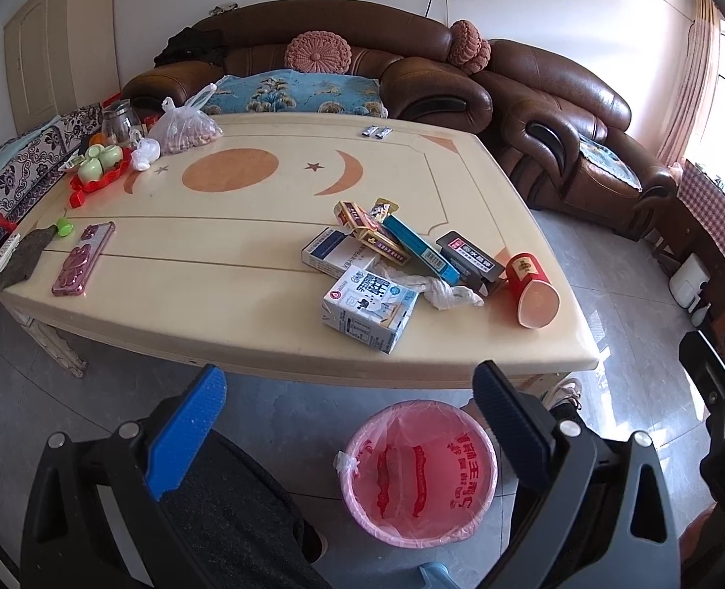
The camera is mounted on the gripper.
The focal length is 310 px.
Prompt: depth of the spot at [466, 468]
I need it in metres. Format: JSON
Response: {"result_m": 0.489}

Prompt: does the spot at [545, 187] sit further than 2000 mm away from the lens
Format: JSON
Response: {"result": false}

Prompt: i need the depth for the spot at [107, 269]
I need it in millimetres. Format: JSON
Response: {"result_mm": 349}

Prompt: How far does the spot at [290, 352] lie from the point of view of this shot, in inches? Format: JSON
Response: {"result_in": 12.5}

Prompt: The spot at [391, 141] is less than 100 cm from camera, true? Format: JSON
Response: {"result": true}

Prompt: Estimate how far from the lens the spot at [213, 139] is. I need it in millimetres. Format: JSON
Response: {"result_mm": 632}

